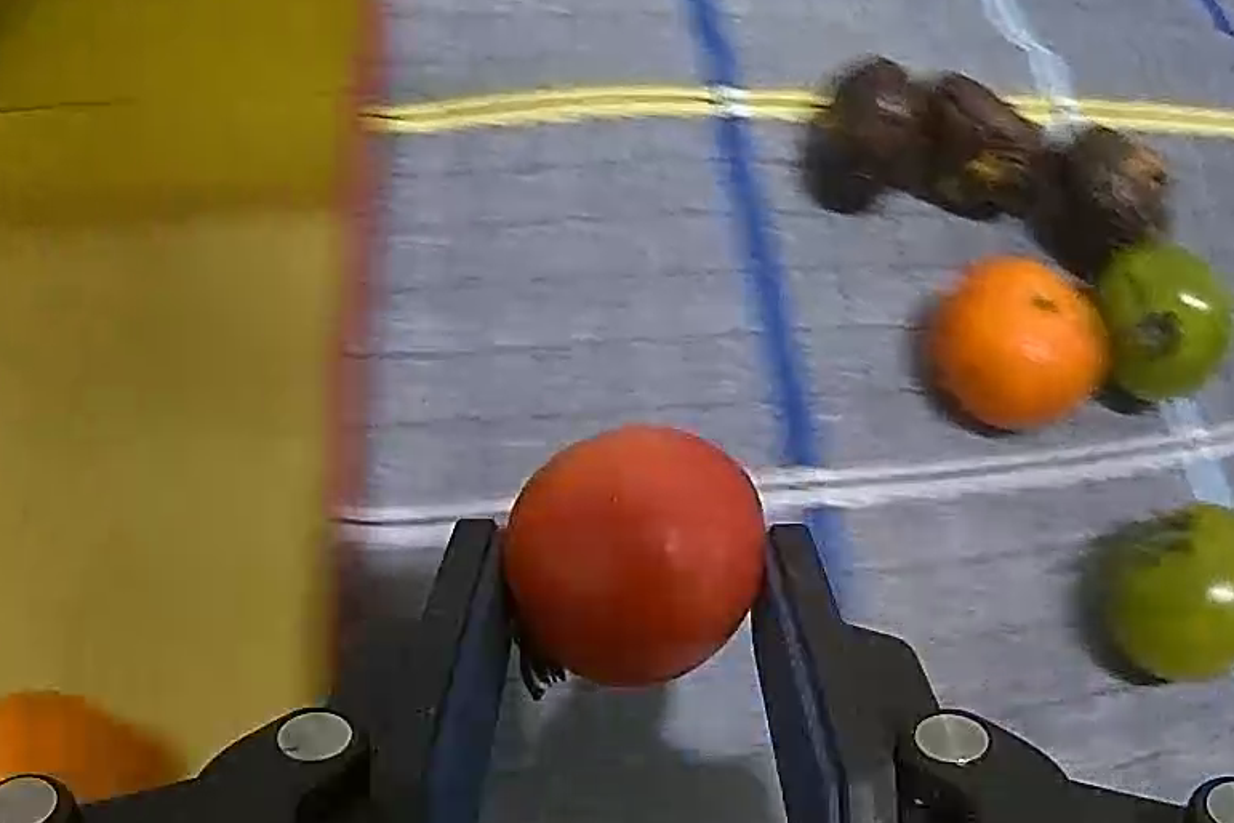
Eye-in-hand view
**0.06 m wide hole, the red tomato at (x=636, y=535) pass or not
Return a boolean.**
True

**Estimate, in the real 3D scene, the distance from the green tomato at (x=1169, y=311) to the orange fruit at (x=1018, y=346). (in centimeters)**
4.0 cm.

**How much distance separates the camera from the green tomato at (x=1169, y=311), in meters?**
0.196 m.

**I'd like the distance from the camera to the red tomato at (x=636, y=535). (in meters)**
0.106 m.

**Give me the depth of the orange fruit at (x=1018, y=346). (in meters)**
0.194 m.

